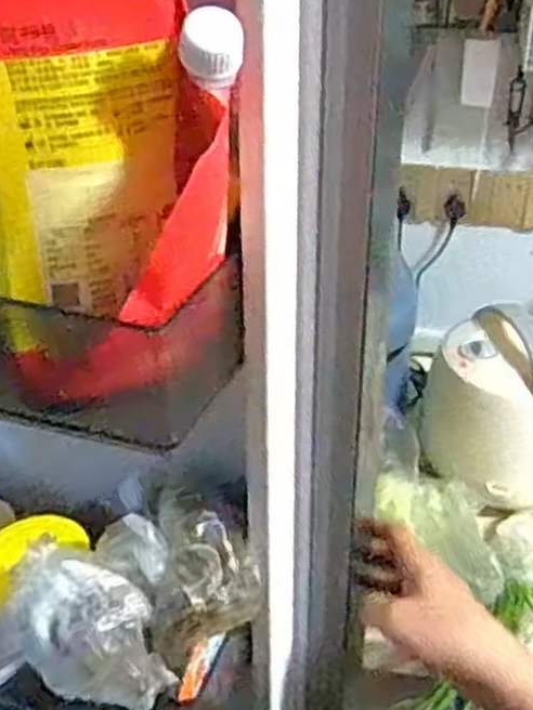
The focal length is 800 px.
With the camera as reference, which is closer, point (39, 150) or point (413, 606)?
point (39, 150)

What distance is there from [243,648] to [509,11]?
0.87 metres

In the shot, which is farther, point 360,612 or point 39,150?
point 360,612

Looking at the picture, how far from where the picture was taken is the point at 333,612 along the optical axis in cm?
52.7

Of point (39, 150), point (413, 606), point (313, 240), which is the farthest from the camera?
point (413, 606)

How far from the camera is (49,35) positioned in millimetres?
294

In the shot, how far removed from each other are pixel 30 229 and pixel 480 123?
3.067ft

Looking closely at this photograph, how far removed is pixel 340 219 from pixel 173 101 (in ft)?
0.32

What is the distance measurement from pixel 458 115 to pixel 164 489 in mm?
840

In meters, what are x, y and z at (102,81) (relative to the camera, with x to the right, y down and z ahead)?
(-0.064, -0.108, 0.310)

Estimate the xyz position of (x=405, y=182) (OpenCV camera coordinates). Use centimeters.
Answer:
(22.0, -27.4, 121.9)

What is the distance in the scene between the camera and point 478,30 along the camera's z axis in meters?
1.04

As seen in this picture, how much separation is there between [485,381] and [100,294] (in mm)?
713

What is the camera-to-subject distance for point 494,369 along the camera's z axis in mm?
974

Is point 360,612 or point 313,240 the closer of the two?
point 313,240

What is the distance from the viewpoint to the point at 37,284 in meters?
0.35

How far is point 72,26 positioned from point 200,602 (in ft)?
0.98

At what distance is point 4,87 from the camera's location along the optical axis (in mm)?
300

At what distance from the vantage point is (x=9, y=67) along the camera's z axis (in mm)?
297

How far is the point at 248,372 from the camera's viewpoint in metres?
0.41

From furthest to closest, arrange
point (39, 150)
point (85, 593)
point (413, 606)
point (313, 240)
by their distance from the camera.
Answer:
1. point (413, 606)
2. point (85, 593)
3. point (313, 240)
4. point (39, 150)

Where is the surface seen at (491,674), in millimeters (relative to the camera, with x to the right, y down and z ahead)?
(133, 185, 478)

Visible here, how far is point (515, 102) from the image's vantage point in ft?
3.58
